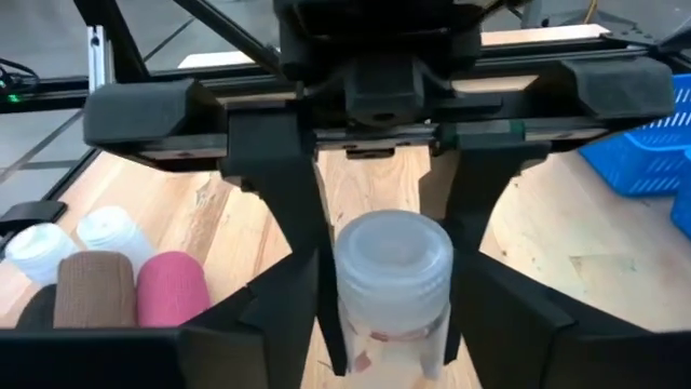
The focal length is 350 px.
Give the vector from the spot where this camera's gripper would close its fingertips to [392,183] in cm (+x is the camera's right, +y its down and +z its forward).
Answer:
(3.3, -3.0, 22.6)

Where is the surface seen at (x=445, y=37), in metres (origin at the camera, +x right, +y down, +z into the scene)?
(0.027, -0.043, 0.095)

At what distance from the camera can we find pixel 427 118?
0.108 meters

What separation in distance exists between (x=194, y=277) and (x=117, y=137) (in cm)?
16.6

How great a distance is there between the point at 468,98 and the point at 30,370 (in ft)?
0.372

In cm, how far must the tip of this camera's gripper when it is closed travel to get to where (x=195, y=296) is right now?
16.6

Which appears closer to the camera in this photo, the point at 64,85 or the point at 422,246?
the point at 422,246

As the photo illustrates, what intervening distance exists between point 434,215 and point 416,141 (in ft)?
0.087

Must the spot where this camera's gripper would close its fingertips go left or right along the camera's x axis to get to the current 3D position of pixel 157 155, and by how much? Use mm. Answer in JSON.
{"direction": "left", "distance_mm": 69}

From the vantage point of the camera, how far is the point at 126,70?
47.5 cm

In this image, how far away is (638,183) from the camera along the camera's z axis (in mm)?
284

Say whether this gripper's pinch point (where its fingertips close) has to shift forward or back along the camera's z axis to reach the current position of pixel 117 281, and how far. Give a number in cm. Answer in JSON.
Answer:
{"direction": "forward", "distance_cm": 11.0}

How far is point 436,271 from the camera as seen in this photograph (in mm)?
89

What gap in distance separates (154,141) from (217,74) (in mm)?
481

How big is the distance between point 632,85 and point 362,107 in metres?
0.075

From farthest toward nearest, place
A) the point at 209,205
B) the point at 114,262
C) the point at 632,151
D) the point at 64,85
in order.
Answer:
1. the point at 64,85
2. the point at 209,205
3. the point at 632,151
4. the point at 114,262

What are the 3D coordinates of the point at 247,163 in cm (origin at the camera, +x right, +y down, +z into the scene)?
(-2.9, -0.9, 9.9)

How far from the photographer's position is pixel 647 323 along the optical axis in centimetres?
21.6

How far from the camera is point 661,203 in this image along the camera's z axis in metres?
0.289

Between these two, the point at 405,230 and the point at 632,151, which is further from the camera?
the point at 632,151

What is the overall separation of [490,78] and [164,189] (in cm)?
43.6

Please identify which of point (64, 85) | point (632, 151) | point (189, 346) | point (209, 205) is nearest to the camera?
point (189, 346)

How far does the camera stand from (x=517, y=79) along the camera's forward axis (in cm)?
47.3

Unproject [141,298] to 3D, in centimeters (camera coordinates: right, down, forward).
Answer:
(-13.2, 6.7, 22.1)

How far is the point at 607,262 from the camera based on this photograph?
0.252 m

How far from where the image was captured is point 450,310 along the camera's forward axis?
0.102 meters

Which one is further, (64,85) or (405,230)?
(64,85)
